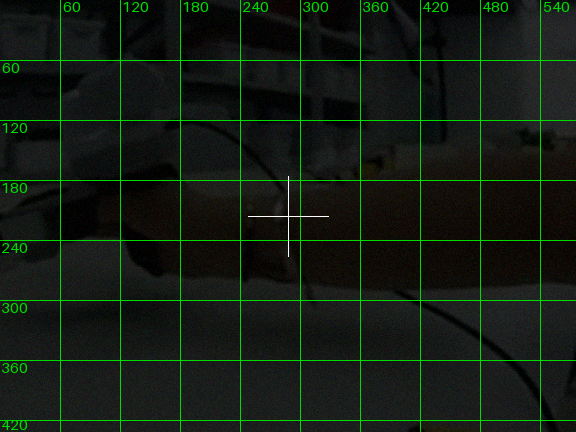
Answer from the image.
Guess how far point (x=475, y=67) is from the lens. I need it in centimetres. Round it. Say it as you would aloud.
Four hundred eighty-three centimetres
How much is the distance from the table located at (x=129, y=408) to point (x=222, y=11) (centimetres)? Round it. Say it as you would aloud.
Three hundred twenty-seven centimetres
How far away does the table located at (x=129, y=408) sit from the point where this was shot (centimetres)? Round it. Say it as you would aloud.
Twenty centimetres
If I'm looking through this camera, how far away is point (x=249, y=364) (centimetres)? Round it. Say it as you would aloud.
Twenty-six centimetres
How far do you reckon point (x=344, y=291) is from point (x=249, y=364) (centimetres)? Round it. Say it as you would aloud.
Sixteen centimetres
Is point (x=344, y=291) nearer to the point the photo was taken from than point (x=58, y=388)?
No
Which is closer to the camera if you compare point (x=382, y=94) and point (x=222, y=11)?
Point (x=222, y=11)
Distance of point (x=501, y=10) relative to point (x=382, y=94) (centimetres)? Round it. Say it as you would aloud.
One hundred eighty-one centimetres
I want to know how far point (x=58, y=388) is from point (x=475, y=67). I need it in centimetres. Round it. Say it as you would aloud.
Five hundred forty-four centimetres
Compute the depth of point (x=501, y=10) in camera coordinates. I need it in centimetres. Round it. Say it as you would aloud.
Four hundred forty-four centimetres
